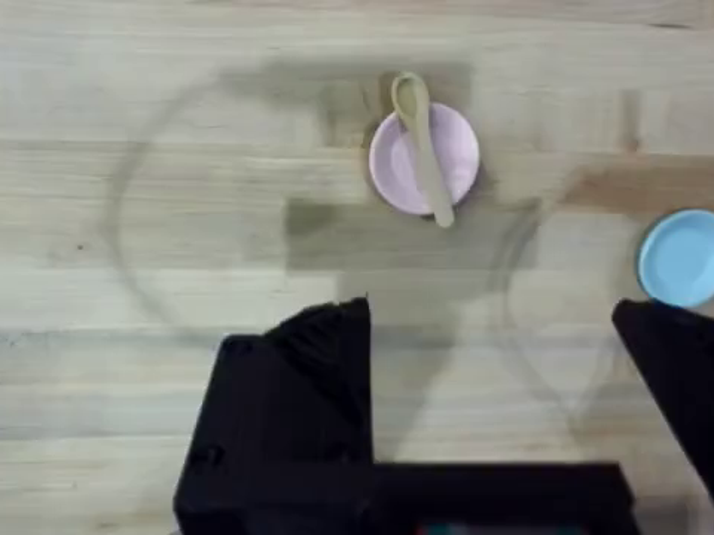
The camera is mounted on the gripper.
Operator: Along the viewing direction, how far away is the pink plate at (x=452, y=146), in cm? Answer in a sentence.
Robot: From the viewpoint of this photo, the pink plate at (x=452, y=146) is 39.1cm away.
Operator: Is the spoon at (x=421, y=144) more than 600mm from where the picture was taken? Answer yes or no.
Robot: no
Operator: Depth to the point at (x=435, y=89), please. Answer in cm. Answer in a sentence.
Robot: In camera coordinates, the point at (x=435, y=89) has a depth of 38.8cm.
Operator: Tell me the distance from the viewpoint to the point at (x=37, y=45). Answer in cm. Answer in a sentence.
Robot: The point at (x=37, y=45) has a depth from the camera of 36.4cm.
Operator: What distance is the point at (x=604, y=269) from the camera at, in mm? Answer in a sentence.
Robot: The z-distance from the camera to the point at (x=604, y=269) is 429mm.
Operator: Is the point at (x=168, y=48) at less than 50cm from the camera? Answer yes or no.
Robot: yes
